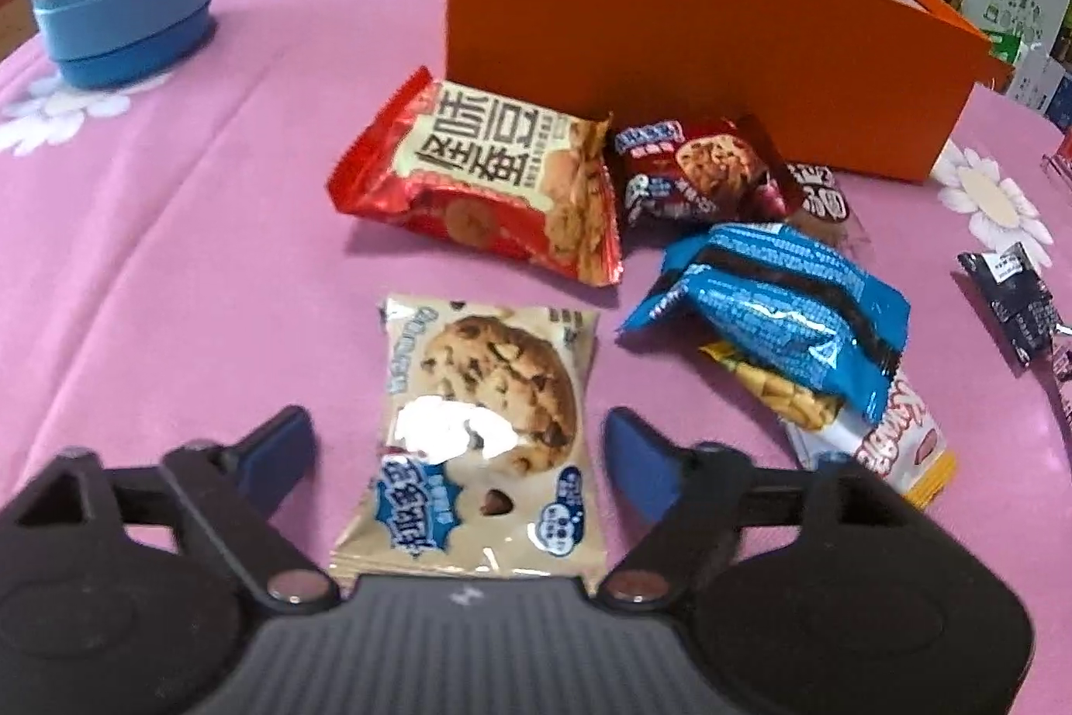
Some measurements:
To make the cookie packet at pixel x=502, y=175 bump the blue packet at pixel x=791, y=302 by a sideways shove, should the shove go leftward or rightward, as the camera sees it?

Rightward.

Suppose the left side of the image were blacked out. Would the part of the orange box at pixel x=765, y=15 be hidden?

No.

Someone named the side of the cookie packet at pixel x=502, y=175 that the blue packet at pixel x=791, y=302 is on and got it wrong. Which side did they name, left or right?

Left.

